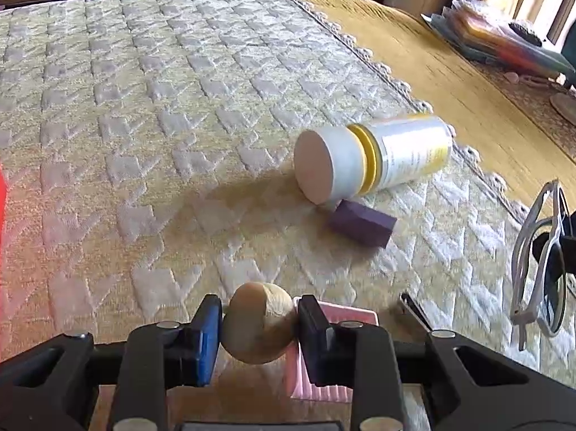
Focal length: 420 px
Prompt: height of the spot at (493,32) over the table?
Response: Its height is 0.041 metres.

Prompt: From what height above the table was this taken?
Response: It's 0.180 metres up.

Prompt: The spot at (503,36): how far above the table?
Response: Its height is 0.044 metres.

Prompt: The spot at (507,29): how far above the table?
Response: Its height is 0.051 metres.

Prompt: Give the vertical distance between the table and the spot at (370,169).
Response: It's 0.032 metres up.

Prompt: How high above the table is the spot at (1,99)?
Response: It's 0.000 metres up.

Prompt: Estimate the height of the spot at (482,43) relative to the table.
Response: Its height is 0.022 metres.

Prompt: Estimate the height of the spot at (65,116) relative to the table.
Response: Its height is 0.000 metres.

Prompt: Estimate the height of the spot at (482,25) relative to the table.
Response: Its height is 0.041 metres.

